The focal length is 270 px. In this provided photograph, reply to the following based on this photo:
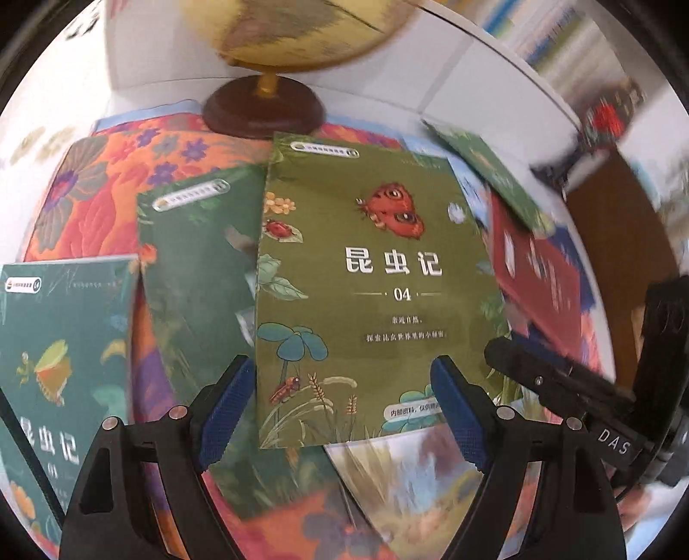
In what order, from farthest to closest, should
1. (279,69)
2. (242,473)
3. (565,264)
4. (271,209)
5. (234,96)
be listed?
(565,264)
(234,96)
(279,69)
(271,209)
(242,473)

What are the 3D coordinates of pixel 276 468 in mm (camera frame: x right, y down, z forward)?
(-34, 93, 110)

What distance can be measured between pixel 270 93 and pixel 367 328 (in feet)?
0.798

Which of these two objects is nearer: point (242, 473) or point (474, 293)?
point (242, 473)

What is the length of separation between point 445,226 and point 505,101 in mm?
346

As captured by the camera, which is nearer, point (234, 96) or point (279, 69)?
point (279, 69)

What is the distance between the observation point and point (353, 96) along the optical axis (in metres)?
0.297

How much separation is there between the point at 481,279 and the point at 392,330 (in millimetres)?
84

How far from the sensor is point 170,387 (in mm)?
109

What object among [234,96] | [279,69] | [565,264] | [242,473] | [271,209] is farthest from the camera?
[565,264]

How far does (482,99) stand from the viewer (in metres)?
0.301

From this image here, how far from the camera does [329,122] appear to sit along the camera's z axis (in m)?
0.249

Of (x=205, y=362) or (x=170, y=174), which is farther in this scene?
(x=170, y=174)

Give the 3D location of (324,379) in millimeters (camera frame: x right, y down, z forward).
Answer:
(-8, 44, 121)

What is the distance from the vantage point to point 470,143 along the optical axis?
0.336m

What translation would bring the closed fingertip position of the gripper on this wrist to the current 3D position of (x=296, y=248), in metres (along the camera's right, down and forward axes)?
(-0.025, -0.056, 0.014)

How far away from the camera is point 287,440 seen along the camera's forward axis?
10.8cm

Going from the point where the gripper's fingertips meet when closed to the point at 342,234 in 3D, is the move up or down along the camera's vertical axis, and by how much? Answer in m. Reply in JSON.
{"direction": "up", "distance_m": 0.065}

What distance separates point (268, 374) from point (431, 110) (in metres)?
0.428

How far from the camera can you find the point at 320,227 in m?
0.154

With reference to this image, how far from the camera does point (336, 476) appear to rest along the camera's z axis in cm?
11.6

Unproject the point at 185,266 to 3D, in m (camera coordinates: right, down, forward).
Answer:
(-0.090, -0.012, 0.133)

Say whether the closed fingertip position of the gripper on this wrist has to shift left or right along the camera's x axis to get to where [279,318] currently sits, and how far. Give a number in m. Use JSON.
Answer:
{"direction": "left", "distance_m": 0.030}

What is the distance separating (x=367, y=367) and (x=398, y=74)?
0.375 meters

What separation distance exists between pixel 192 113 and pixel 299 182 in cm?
17.0

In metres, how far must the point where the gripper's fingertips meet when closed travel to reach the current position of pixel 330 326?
0.016

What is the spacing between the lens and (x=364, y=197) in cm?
17.2
